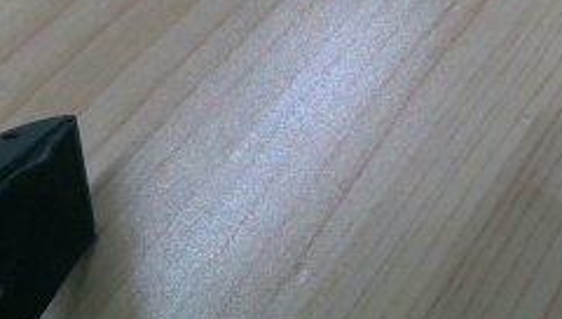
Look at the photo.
Q1. What's the camera depth reading for the surface at (258,242) in cm? Round it. Answer in JSON.
A1. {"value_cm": 10}

Q2. Find the distance between the surface at (368,186) and the camera. In cm, please. Round it. Answer in JSON.
A2. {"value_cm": 10}

Q3. How long would a straight line from the surface at (214,177) to the surface at (375,24) be in cm? Round it. Answer in JSON.
A3. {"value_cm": 5}

Q4. distance from camera to the surface at (293,80) in cm? Round it. Answer in JSON.
A4. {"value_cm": 11}

Q5. In three-dimensional space, how far apart are the surface at (417,240) and the surface at (78,99) in cm? Round it. Answer in JSON.
A5. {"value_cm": 8}

Q6. What's the straight distance from the surface at (258,242) over to the surface at (293,80) in cm? Round it. Answer in JSON.
A6. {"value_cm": 4}

Q7. Depth reading at the surface at (417,240) in cm? Round it. Answer in JSON.
A7. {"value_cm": 10}

Q8. is the surface at (214,177) closer than 20 cm to the camera
Answer in JSON.
A8. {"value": true}

